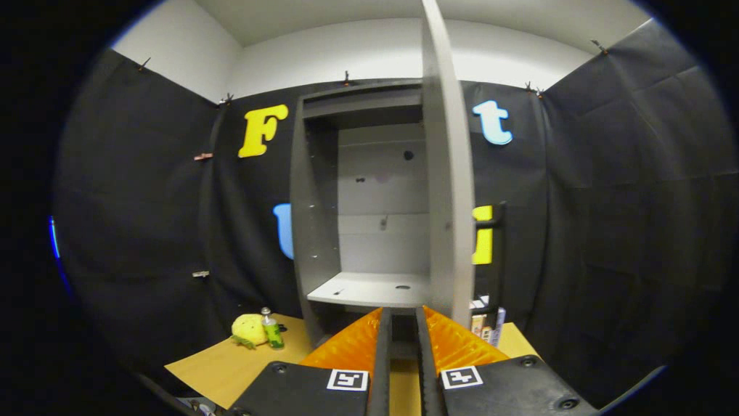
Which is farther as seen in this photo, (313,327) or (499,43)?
(499,43)

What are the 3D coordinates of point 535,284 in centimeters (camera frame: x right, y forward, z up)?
(79.2, 89.6, -44.0)

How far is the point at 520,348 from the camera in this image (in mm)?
532

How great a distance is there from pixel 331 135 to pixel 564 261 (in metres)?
1.145

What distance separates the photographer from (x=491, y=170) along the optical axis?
95.9cm

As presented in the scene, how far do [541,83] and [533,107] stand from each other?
0.266 m

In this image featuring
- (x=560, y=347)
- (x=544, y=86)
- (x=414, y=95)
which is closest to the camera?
(x=414, y=95)

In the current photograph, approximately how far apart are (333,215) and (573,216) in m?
0.995

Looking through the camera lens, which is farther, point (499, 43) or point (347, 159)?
point (499, 43)

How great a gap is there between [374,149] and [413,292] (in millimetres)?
569

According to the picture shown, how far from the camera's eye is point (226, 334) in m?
0.902

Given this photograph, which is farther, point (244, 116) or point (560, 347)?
point (244, 116)

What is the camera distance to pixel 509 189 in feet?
3.098

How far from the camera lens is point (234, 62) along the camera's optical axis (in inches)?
47.60

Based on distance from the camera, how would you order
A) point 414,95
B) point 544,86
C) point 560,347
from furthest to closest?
point 544,86 → point 560,347 → point 414,95

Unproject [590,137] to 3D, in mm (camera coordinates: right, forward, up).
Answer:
(904, 623, 345)

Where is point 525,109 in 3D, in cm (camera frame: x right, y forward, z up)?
(79.6, 94.4, 59.7)

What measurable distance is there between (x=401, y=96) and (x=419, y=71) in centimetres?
73.0

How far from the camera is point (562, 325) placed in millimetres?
672

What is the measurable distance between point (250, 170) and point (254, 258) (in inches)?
18.07

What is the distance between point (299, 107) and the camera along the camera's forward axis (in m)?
0.578

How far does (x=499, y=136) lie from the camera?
0.956 m

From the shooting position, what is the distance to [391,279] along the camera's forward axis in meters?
0.717
